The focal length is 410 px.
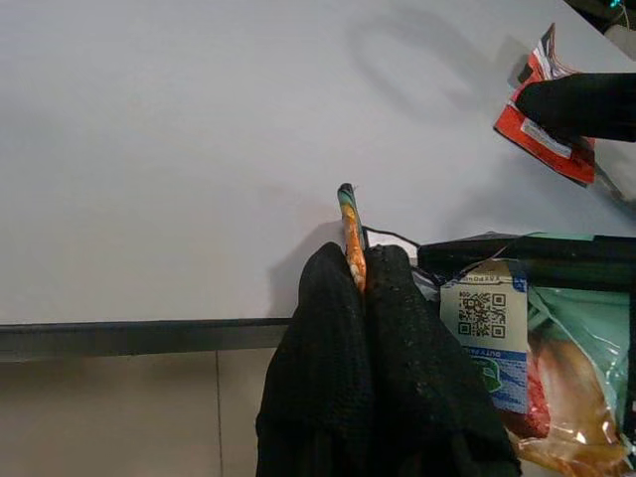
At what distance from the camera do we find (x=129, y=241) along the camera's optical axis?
9.4cm

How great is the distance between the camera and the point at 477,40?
0.786 ft

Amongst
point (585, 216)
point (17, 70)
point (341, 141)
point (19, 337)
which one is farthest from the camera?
point (585, 216)

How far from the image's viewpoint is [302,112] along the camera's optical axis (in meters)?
0.141

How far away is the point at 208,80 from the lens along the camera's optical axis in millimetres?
132

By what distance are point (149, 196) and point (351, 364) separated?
0.070 m

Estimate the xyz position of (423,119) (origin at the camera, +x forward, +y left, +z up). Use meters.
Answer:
(0.168, -0.042, 0.050)

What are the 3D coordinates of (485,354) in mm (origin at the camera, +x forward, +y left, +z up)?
(90, -36, -26)

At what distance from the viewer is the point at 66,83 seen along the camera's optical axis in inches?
4.35

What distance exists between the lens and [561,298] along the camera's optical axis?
8.8 cm

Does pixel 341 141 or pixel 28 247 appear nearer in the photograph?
pixel 28 247

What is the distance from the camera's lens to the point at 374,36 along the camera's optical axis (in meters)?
0.193

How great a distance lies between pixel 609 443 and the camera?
0.252ft

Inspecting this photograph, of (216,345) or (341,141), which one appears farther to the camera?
(341,141)

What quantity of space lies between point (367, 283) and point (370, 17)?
0.171 m

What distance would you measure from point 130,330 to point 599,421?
97 millimetres

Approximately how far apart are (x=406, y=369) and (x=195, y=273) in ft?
0.186

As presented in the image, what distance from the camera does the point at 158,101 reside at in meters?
0.119

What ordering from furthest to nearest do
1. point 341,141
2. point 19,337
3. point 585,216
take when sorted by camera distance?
point 585,216
point 341,141
point 19,337

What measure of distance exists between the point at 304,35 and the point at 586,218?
0.147 m

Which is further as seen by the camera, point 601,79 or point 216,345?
point 601,79

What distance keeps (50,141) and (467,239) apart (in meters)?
0.104

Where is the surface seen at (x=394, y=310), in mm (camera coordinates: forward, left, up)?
(69, -12, -12)
